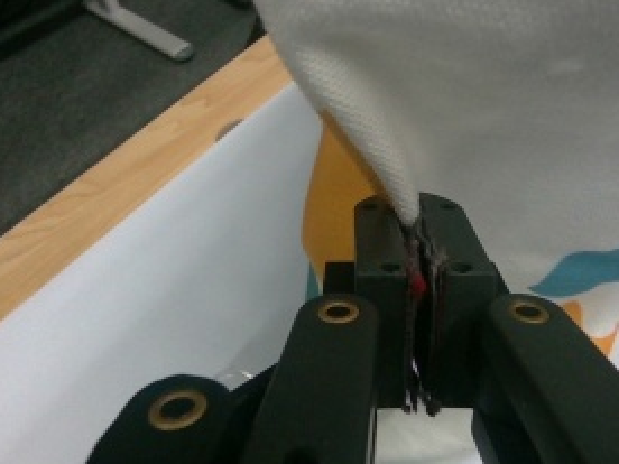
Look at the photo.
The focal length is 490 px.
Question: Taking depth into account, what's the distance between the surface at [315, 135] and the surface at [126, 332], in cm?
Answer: I'd say 19.7cm.

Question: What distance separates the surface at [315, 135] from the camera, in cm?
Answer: Approximately 39.0cm.

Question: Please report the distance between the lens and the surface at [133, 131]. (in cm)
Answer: Looks like 134.6cm.

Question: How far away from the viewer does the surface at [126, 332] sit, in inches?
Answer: About 12.3in from the camera.

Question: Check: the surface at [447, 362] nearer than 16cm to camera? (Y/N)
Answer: Y

